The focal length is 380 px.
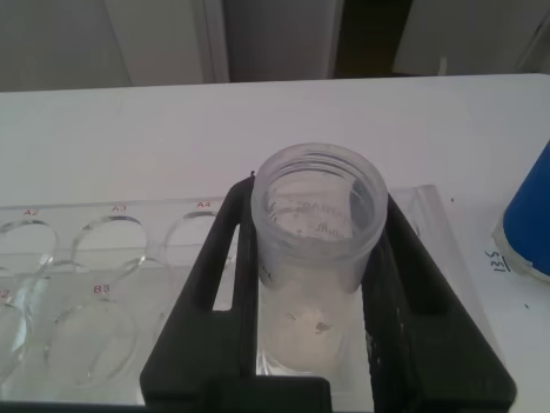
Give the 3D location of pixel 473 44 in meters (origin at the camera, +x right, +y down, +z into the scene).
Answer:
(0.651, -0.533, 1.247)

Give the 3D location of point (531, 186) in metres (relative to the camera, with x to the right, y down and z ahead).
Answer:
(0.140, -0.011, 0.206)

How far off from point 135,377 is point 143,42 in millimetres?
916

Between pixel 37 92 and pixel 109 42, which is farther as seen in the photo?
pixel 109 42

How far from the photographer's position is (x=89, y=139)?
26.9 cm

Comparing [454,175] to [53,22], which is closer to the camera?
[454,175]

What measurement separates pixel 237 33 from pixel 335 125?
34.54 inches

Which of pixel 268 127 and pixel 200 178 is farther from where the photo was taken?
pixel 268 127

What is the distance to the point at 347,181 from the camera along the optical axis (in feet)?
0.38

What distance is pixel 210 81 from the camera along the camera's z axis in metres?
0.85

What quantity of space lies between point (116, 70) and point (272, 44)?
17.86 inches

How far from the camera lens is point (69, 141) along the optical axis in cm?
26.8

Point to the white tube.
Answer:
(320, 247)

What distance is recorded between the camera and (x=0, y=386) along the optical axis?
175 millimetres

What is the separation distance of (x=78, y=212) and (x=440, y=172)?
237 millimetres

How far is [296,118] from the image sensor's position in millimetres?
288

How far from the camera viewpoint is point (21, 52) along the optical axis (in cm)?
103.2

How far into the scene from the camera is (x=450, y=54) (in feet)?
4.22
